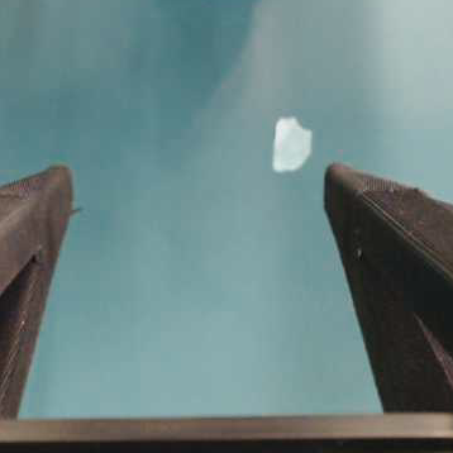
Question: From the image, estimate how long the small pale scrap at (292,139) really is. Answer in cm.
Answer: I'd put the small pale scrap at (292,139) at 1.8 cm.

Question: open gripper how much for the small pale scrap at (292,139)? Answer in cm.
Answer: Looks like 1.3 cm.

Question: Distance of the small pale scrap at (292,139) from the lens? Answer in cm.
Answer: 26.8 cm, roughly.

